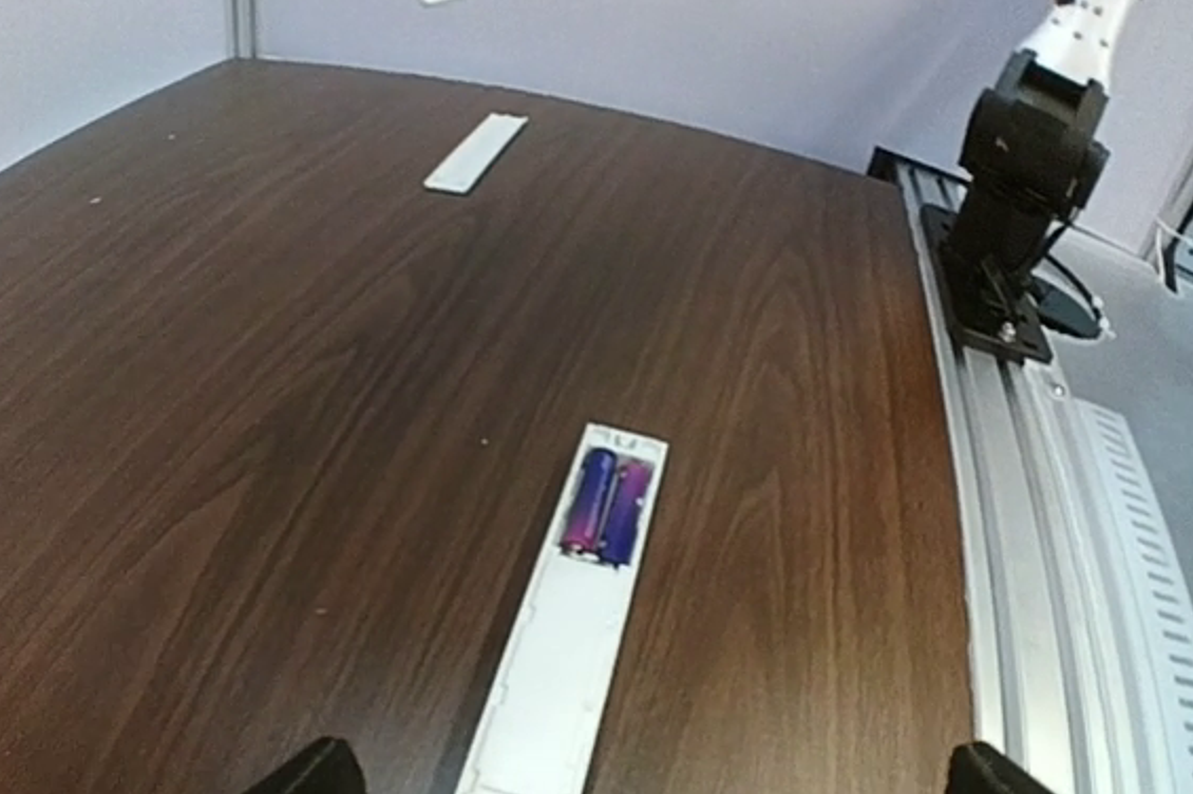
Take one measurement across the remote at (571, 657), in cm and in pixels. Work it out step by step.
Real span: about 3.0 cm
Opposite edges: (507, 641), (615, 668)
Span in pixels = sqrt((615 - 507)^2 + (668 - 641)^2) = 111 px
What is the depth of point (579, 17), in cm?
58.8
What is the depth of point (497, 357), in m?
0.306
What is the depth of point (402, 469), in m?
0.250
